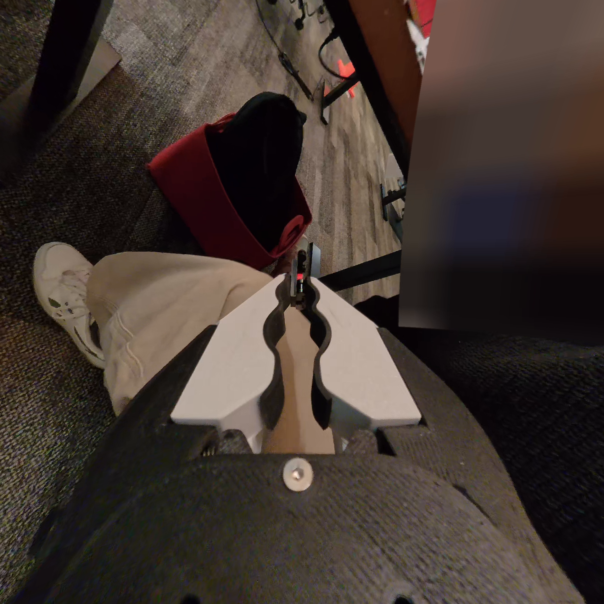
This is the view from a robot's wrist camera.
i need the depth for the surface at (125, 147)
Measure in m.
0.718

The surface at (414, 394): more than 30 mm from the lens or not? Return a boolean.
True

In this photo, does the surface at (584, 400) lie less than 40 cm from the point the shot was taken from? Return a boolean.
True

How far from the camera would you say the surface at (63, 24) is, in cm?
45.5

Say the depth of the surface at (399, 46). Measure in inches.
8.0

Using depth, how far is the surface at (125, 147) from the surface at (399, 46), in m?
0.808

